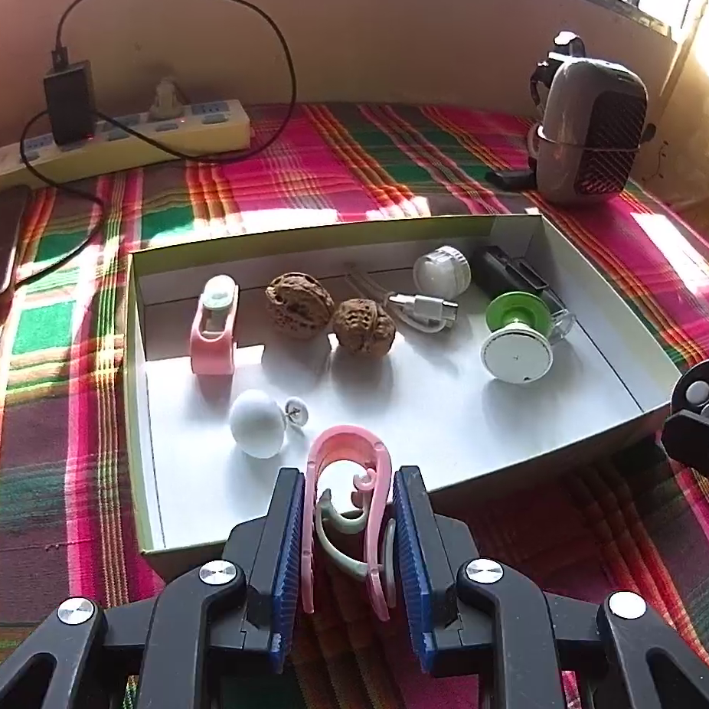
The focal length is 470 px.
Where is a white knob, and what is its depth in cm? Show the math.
Location: (258, 424)
Edge pixels: (240, 396), (285, 437)
Span in pixels = √((285 − 240)² + (437 − 396)²) = 61 px
Physical span ≈ 2.2 cm
Depth = focal length × physical span / span in pixels = 470 × 2.2 / 61 = 17.0 cm
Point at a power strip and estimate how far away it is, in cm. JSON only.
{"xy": [117, 147], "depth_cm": 32.5}
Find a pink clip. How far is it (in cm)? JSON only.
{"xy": [351, 453], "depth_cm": 12.7}
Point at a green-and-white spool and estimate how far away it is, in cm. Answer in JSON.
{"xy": [515, 346], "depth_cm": 20.5}
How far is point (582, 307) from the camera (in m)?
0.252
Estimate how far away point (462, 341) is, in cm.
23.7
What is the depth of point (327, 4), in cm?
39.4
